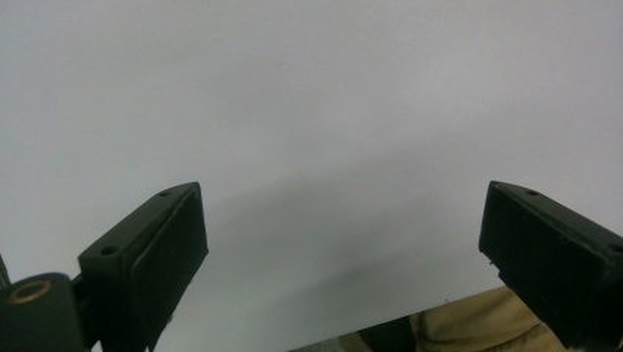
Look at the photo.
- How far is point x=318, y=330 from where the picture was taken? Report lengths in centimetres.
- 17.3 centimetres or so.
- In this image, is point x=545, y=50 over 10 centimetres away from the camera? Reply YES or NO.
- YES.
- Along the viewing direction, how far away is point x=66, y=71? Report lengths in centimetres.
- Somewhere near 14.1 centimetres.
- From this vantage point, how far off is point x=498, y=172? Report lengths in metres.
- About 0.169 metres from the camera.
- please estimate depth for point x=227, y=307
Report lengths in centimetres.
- Close to 16.6 centimetres.
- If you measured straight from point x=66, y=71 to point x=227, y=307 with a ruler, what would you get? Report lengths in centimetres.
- Roughly 13.5 centimetres.
